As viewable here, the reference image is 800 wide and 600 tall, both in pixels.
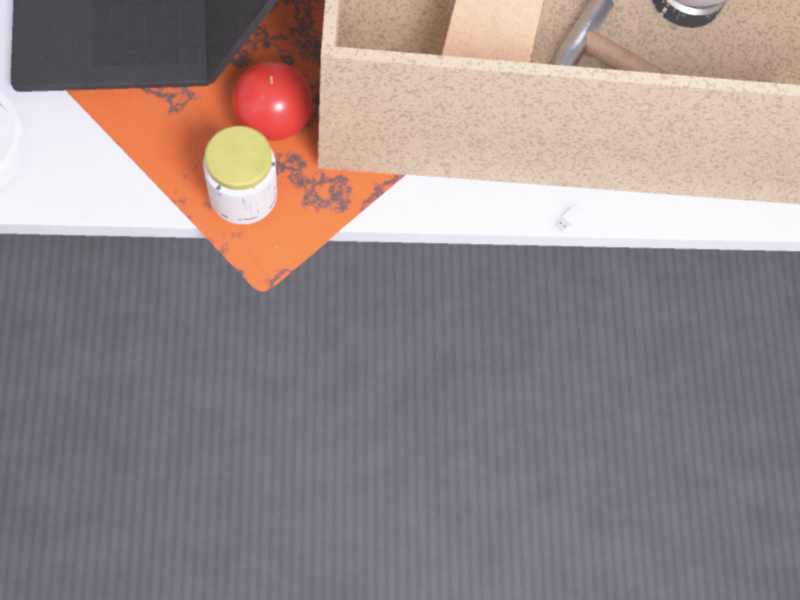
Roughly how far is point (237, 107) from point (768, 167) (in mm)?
546

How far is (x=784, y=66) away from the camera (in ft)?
4.07

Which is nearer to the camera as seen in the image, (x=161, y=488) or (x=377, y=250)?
(x=161, y=488)

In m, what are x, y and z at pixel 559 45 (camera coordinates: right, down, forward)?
(0.180, -0.288, 1.226)

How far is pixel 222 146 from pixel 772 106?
1.695 ft

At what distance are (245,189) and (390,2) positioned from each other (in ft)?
1.05

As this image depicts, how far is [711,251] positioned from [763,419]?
0.30 metres

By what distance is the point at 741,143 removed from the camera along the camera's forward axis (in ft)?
3.48

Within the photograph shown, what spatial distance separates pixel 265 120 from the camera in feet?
3.61

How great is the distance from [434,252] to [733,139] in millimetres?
818

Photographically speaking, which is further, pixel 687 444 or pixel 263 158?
pixel 687 444

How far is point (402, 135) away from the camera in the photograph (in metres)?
1.08

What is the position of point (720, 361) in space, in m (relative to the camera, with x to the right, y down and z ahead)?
(0.533, 0.102, 1.804)

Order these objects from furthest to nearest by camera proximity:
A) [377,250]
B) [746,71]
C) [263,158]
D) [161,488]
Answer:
[377,250] → [161,488] → [746,71] → [263,158]

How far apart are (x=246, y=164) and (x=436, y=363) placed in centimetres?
78.2

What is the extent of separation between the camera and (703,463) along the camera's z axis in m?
1.74

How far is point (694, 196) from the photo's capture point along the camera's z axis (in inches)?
46.43

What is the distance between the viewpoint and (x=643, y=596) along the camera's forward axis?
1.67 metres

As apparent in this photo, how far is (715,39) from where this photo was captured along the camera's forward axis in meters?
1.25

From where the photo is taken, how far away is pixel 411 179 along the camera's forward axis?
3.801 feet

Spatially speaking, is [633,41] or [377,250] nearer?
[633,41]

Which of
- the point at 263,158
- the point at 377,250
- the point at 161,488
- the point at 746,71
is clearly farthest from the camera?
the point at 377,250

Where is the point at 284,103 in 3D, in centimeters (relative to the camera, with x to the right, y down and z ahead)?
(-11.7, -19.9, 109.7)
